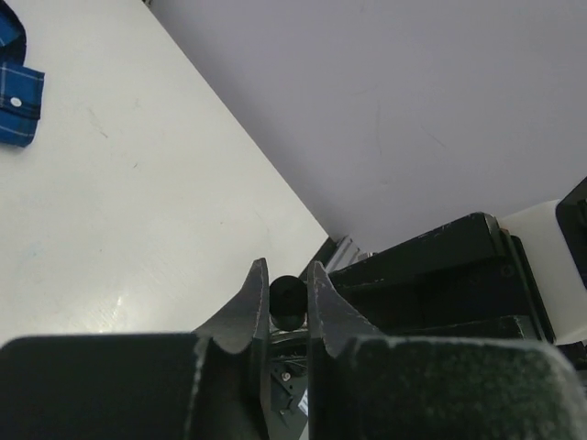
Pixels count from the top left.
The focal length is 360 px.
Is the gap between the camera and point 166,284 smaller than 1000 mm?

Yes.

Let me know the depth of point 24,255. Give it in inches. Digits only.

17.6

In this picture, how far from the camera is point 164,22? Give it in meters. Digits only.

0.816

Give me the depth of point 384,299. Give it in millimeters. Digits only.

184

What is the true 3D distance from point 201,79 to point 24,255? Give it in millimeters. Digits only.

505

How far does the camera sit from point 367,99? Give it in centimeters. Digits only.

69.8

